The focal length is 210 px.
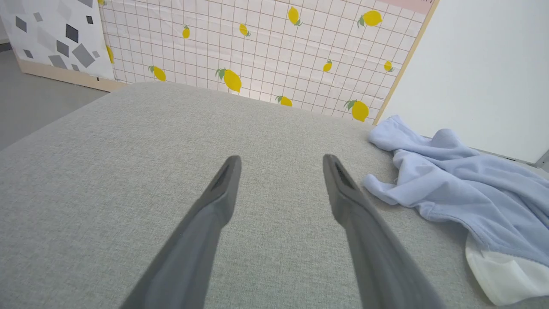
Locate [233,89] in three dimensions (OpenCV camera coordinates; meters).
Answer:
(-0.181, -0.259, 0.953)

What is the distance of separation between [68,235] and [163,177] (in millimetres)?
88

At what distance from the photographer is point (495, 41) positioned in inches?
34.34

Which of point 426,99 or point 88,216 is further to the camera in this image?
point 426,99

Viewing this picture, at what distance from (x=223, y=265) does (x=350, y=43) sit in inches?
34.50

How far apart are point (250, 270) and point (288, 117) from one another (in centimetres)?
27.9

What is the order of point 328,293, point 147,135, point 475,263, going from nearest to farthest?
1. point 328,293
2. point 475,263
3. point 147,135

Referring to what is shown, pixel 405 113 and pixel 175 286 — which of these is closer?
pixel 175 286

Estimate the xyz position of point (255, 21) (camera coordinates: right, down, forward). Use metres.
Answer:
(-0.069, -0.479, 0.798)

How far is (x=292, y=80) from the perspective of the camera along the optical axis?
909 millimetres

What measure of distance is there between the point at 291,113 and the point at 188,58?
0.70m

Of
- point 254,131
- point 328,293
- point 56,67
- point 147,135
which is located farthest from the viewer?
point 56,67

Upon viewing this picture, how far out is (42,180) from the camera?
19.9cm

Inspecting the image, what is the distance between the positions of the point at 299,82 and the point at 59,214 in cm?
86.4

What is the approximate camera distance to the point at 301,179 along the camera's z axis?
0.827ft

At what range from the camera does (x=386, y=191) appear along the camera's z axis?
0.789 ft

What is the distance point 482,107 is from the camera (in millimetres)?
1046

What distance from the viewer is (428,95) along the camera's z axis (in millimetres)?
1044

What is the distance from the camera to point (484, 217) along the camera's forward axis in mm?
217

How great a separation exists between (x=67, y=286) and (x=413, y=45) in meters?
1.05

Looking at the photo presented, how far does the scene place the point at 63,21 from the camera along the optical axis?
857 mm

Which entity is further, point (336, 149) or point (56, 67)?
point (56, 67)

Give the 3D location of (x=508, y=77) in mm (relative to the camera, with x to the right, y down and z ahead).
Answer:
(1126, -329, 948)
